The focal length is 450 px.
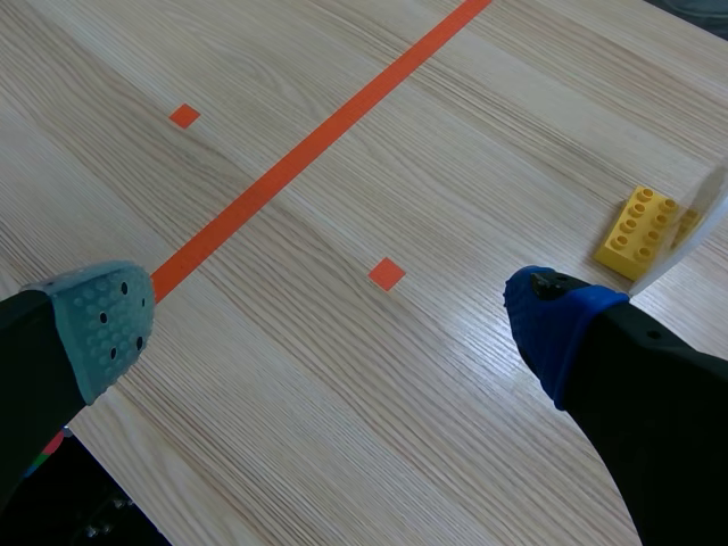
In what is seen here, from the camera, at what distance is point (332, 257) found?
322 mm

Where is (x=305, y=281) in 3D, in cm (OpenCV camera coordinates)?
(-4.6, 0.8, 31.4)

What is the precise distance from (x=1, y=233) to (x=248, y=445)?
9.60 inches

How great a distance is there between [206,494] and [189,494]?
0.010 m

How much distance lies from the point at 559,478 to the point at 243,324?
0.222m

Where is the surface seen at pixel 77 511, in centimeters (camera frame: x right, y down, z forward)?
(-17.2, 14.2, 25.8)

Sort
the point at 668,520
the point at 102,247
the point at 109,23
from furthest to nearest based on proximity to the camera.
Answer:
the point at 109,23
the point at 102,247
the point at 668,520

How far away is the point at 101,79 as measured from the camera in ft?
1.256

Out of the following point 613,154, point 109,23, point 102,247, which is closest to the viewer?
point 102,247

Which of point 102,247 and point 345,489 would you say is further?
point 102,247

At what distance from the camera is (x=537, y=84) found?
39.1 cm

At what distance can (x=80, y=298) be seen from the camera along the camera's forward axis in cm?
8.8

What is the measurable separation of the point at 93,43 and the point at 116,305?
0.418m

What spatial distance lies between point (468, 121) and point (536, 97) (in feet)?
0.225

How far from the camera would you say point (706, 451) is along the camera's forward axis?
62 mm

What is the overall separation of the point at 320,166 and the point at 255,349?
151 millimetres

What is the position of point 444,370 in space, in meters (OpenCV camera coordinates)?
(0.048, 0.066, 0.293)

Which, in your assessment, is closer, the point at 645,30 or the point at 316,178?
the point at 316,178

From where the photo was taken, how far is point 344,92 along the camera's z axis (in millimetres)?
382

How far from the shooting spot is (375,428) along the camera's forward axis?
0.911 ft

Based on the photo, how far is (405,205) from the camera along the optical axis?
0.340 m

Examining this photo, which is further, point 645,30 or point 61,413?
point 645,30

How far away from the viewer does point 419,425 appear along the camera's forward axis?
0.914 ft
